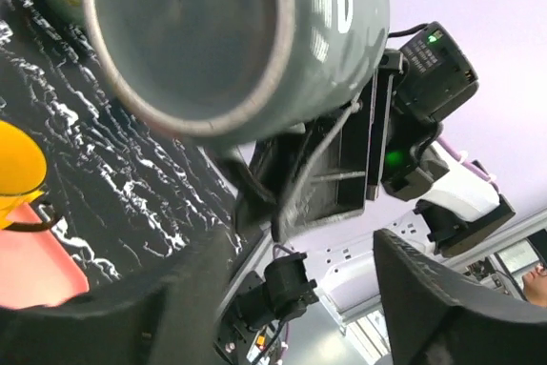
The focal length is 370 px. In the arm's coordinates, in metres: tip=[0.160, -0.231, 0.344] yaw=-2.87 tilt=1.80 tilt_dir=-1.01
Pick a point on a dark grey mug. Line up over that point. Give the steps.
Dark grey mug: at (225, 50)
Where the gripper would land: below the picture
Error right in the picture ≈ -0.069 m
Error up in the picture ≈ -0.003 m
Picture right, in the arm's axes = (cos(yaw), sin(yaw)) = (cos(-2.87), sin(-2.87)) = (-0.963, -0.268)
Picture up, in the arm's axes = (-sin(yaw), cos(yaw)) = (0.268, -0.963)
Move = error right × picture right + error up × picture up = -0.069 × (-0.963, -0.268) + (-0.003) × (0.268, -0.963) = (0.066, 0.021) m
Target = tip + move = (0.160, -0.231) + (0.066, 0.021) = (0.226, -0.210) m
Length of the move = √(0.066² + 0.021²) = 0.069 m
Lined up before moving (within 0.02 m)? 0.069 ≥ 0.02, so no
